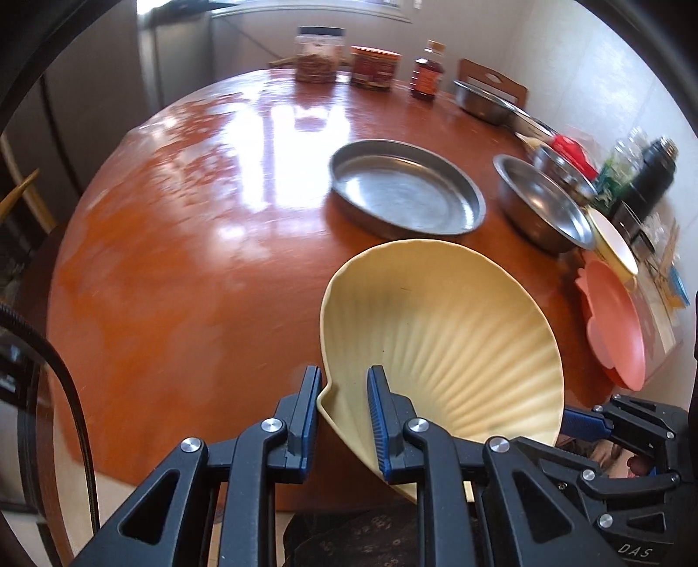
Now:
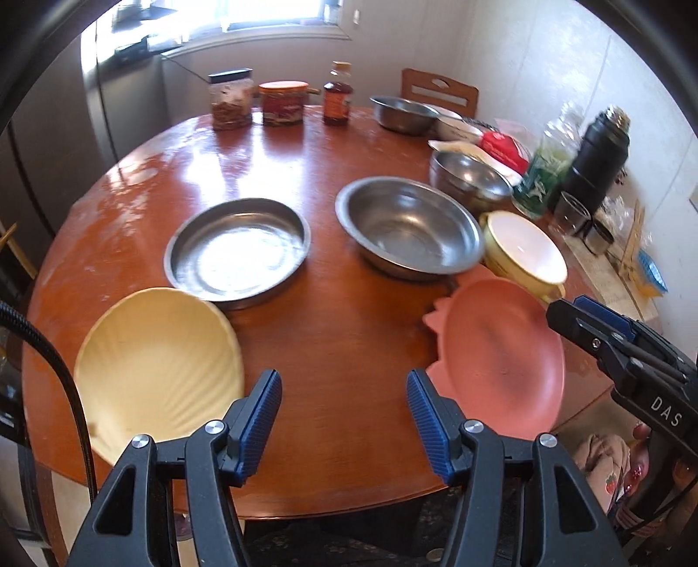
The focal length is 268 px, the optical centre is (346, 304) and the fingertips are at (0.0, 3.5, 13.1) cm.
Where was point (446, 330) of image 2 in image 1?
[590, 294]
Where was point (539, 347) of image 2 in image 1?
[627, 324]
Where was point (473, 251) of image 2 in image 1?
[590, 236]
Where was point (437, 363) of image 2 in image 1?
[592, 318]
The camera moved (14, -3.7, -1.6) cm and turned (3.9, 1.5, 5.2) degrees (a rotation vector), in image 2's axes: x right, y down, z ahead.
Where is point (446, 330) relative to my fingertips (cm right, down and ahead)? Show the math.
In image 1: (590, 294)
Lens distortion: too large to triangulate
Depth by eye ≈ 18.7 cm
Right of the camera ≈ 7.4 cm
Down from the camera ≈ 1.9 cm
Offset = (right, down, depth) − fingertips = (7.4, 1.9, 18.7) − (0.0, 3.5, 13.1) = (7.4, -1.6, 5.6) cm
Between the fingers? no
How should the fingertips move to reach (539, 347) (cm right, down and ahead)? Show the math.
In image 1: (627, 324)
Lens distortion: too large to triangulate
Depth by eye ≈ 20.5 cm
Right of the camera ≈ 18.4 cm
Down from the camera ≈ 4.1 cm
Offset = (right, down, depth) − fingertips = (18.4, 4.1, 20.5) − (0.0, 3.5, 13.1) = (18.4, 0.6, 7.4) cm
Between the fingers? no
